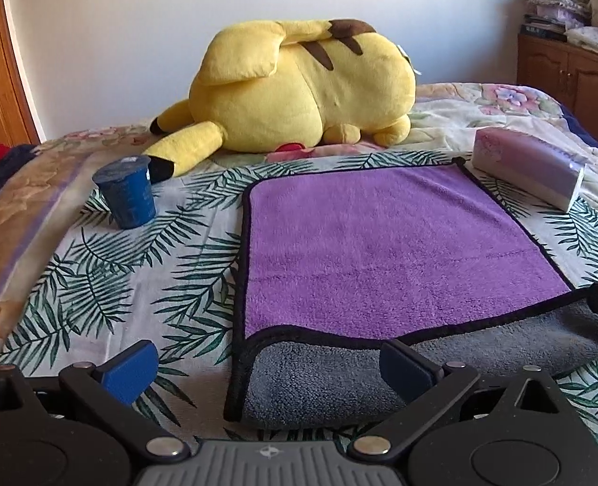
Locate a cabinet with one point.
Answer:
(584, 82)

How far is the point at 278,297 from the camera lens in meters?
0.257

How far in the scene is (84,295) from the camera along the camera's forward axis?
0.900ft

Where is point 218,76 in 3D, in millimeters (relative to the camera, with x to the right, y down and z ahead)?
(-111, -243, 459)

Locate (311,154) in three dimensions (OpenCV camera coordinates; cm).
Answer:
(2.1, -13.6, 53.0)

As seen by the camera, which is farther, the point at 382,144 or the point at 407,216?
the point at 382,144

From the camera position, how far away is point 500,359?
0.184 meters

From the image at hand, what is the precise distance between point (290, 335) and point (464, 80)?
5.928ft

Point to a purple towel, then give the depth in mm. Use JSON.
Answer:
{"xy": [390, 247], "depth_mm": 301}

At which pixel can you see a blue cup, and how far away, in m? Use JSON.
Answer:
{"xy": [126, 193], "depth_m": 0.338}

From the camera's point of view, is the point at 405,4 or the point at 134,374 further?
the point at 405,4

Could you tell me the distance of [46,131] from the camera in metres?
1.408

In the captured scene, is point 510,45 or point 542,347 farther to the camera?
point 510,45

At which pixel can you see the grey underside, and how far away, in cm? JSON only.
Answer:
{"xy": [315, 388], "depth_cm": 17.0}

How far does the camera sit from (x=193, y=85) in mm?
508

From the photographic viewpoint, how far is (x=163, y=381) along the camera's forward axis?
197mm

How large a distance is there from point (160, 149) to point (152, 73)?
120.4cm

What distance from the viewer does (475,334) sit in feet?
0.693

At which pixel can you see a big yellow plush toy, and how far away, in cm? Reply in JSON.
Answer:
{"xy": [301, 86], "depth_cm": 51.8}

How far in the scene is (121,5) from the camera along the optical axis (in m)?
1.138

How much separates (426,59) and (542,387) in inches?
68.87

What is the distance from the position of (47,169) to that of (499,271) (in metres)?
0.717
